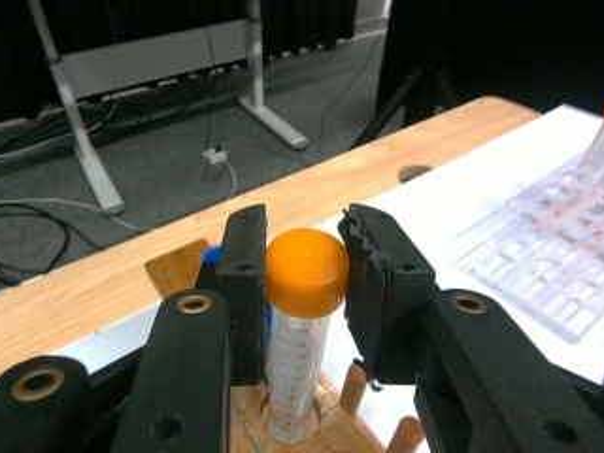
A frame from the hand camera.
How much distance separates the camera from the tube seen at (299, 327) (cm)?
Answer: 9.0 cm
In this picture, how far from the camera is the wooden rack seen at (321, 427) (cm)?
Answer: 15.2 cm
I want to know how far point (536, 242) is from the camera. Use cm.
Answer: 34.9 cm
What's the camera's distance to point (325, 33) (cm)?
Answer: 240.2 cm
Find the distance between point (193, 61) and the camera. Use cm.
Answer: 157.1 cm
